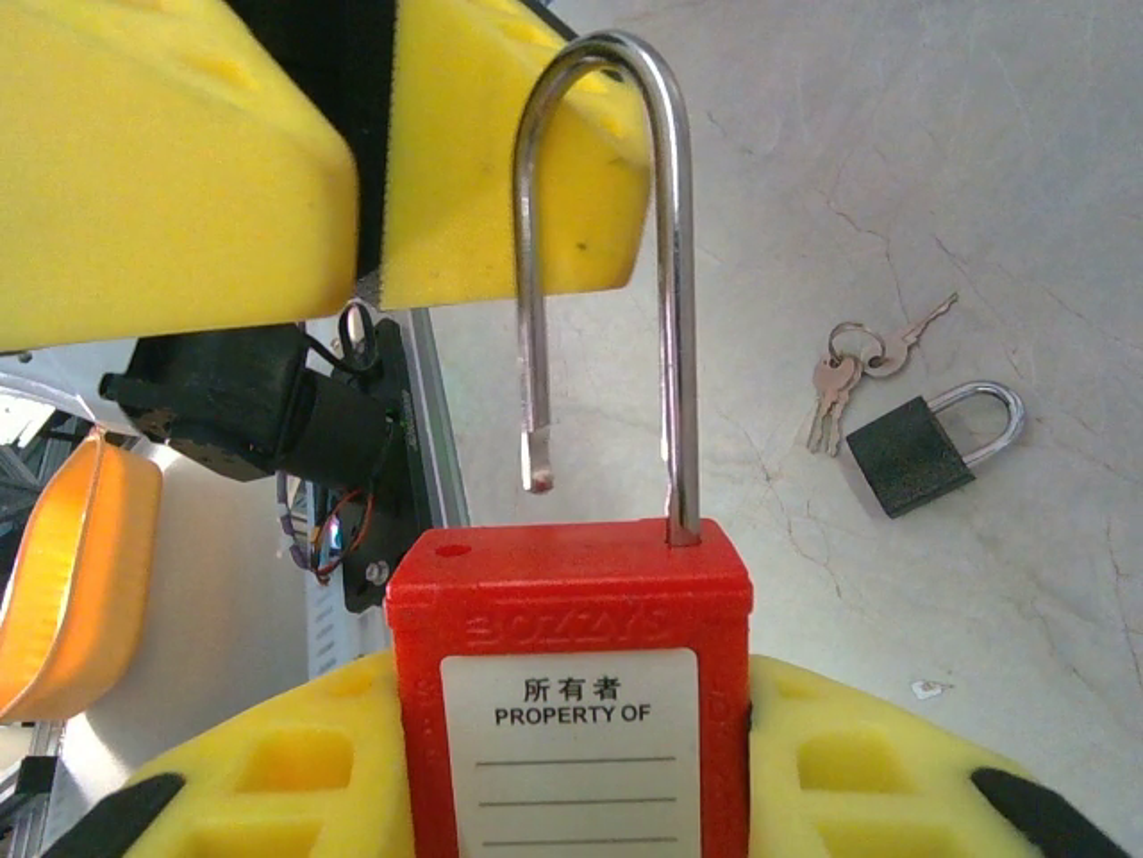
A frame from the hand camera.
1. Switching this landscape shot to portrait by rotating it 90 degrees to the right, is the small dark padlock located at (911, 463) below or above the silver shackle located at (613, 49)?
below
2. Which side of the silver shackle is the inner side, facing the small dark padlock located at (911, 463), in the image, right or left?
right
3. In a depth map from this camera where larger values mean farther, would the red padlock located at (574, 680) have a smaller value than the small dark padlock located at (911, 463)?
yes
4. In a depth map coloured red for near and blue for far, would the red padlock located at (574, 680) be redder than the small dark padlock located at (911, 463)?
yes
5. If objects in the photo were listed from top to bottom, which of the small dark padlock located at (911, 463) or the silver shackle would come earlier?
the silver shackle
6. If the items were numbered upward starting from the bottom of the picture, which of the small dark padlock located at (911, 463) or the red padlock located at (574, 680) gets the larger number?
the small dark padlock
